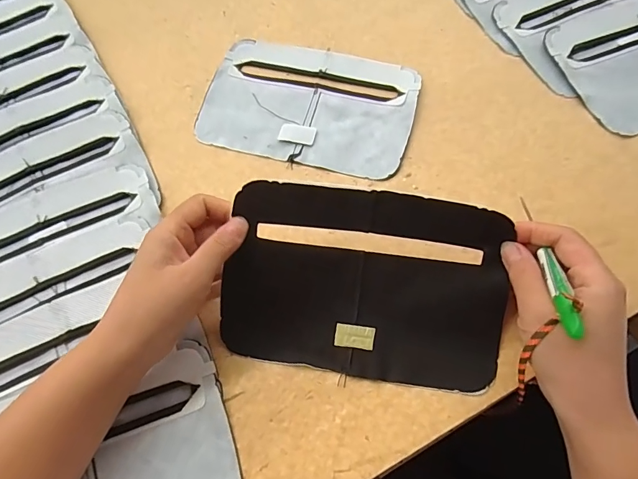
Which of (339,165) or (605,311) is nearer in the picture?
(605,311)

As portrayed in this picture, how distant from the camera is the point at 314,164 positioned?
36.5 centimetres

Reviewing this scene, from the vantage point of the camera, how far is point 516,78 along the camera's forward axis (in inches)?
15.10

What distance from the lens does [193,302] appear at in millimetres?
257

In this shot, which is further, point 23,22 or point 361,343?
point 23,22

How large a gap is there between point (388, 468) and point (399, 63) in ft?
1.132

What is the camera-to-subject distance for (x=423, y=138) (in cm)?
36.4

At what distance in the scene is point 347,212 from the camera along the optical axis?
0.290 meters

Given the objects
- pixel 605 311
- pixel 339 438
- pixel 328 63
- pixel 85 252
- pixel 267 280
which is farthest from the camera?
pixel 328 63

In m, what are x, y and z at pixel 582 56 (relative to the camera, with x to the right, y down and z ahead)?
(0.242, -0.169, 0.382)

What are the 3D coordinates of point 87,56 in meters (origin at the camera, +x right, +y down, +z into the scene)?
(-0.232, -0.184, 0.418)

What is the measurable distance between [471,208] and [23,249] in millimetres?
354

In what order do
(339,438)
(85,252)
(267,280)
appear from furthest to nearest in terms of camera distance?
(85,252) > (267,280) > (339,438)

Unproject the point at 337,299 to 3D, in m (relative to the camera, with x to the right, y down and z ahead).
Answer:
(0.013, 0.043, 0.301)

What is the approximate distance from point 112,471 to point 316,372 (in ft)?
0.483

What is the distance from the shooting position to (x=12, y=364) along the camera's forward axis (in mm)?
304

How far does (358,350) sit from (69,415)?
0.590 ft

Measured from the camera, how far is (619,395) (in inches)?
9.26

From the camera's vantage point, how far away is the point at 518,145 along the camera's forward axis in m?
0.355

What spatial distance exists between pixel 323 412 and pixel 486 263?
0.498 ft

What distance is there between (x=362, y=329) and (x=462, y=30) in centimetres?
31.4

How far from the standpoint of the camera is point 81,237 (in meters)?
0.340

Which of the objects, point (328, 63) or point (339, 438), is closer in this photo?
point (339, 438)
